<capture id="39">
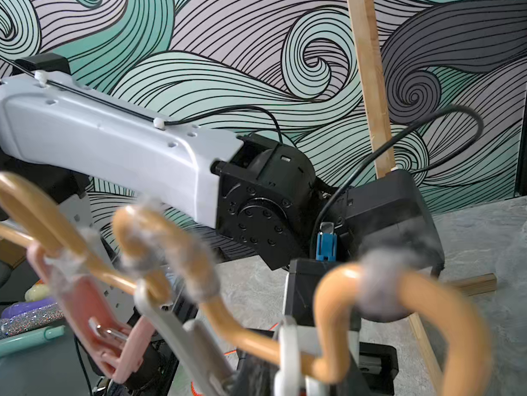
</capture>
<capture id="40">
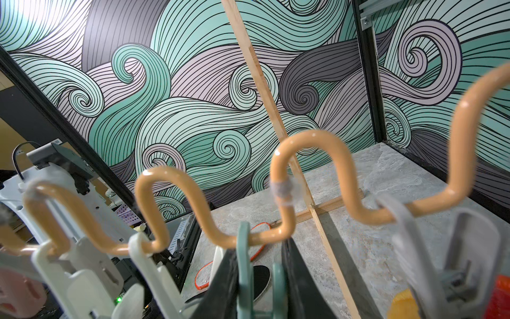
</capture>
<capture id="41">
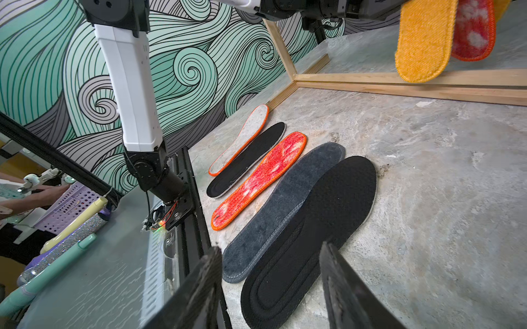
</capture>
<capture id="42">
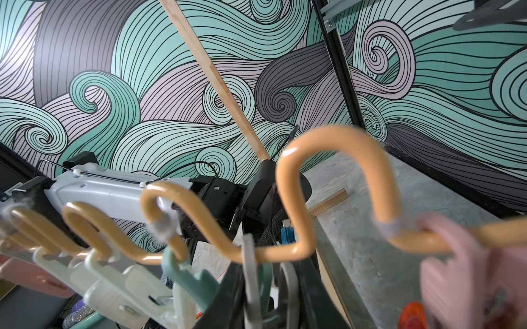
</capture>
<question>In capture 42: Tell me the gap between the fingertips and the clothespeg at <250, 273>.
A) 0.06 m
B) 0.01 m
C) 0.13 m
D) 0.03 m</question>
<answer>D</answer>
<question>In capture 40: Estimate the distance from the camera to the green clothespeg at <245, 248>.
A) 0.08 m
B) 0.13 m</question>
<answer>A</answer>
